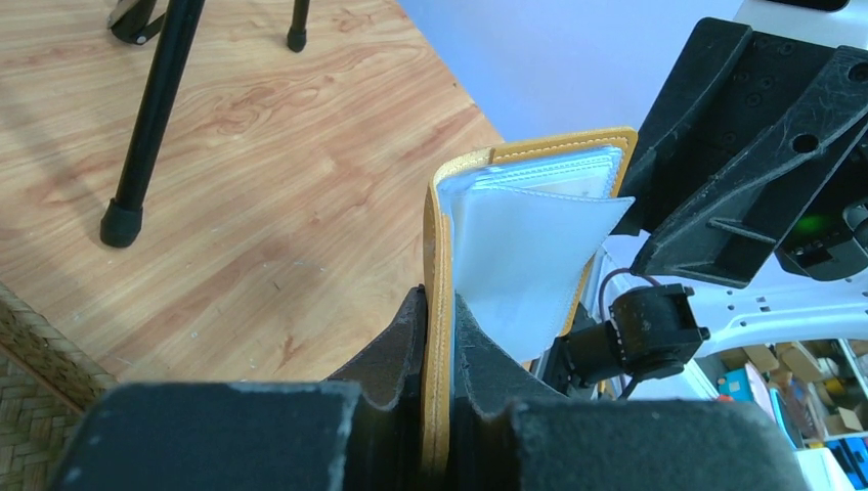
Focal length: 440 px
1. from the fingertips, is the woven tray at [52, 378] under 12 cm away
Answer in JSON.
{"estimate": false}
